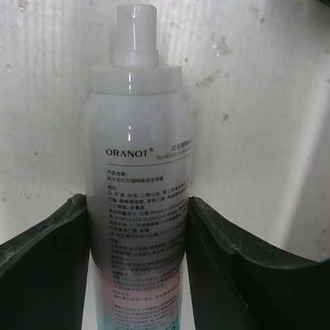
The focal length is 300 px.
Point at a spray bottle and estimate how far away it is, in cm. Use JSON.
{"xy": [138, 137], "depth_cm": 9.7}
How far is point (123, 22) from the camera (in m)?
0.110
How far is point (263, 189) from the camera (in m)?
0.160
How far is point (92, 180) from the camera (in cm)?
11.0
